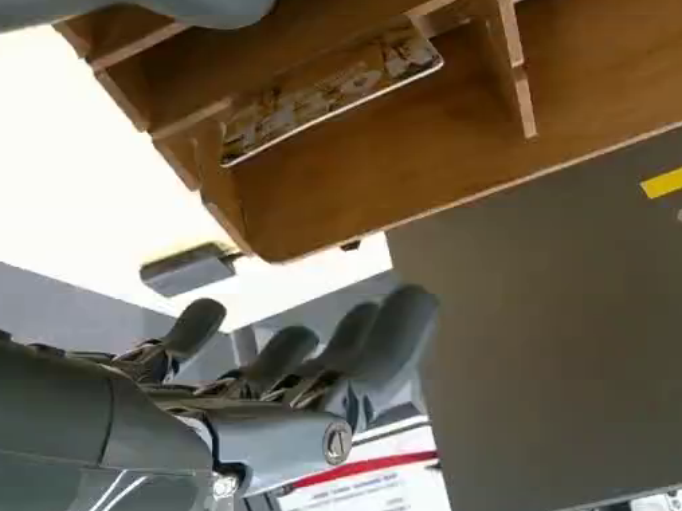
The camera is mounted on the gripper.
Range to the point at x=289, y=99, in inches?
5.6

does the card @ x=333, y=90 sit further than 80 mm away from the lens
yes

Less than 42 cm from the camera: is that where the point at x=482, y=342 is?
yes

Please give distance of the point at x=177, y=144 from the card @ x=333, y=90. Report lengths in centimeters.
6.0

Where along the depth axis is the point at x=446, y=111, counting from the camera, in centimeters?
19.6

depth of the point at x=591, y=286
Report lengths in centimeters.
29.9

